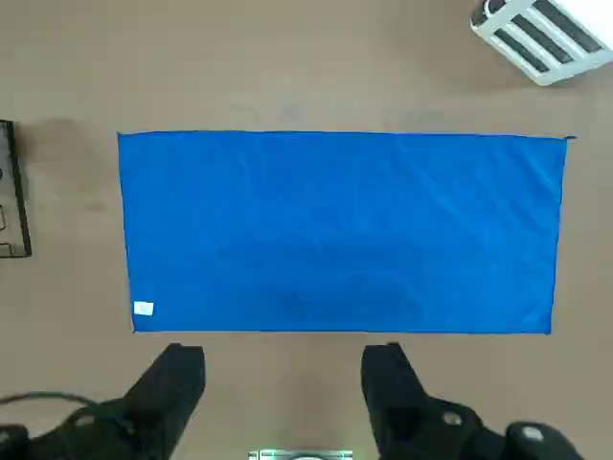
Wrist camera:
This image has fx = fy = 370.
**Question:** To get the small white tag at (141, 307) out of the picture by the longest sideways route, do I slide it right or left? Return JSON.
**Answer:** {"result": "right"}

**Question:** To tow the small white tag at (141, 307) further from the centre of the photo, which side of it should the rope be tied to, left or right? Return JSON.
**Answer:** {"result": "left"}

